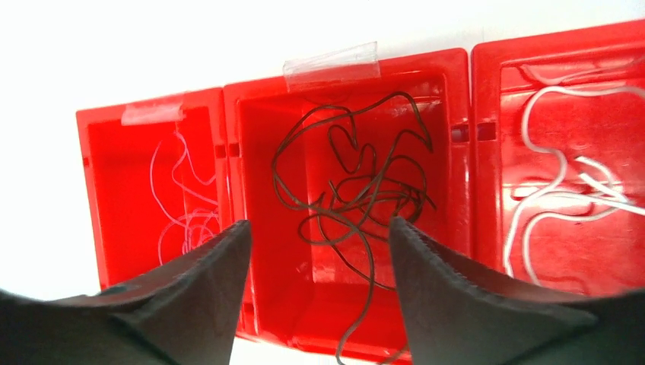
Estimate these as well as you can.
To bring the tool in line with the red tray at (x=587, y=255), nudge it right.
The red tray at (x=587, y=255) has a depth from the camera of 19 cm.
